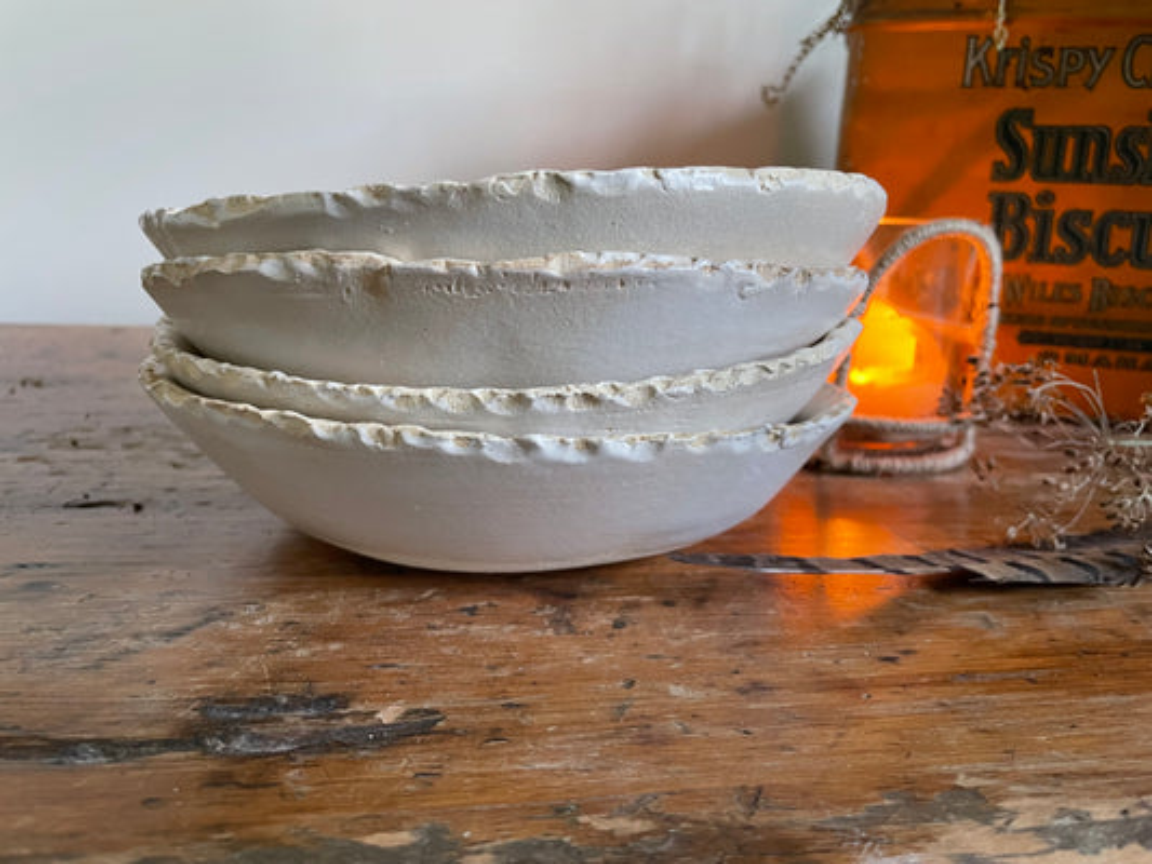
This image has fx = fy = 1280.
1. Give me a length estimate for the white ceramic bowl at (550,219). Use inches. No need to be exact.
Estimated 7 inches.
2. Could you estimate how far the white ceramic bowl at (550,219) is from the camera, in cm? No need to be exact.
That's 30 centimetres.
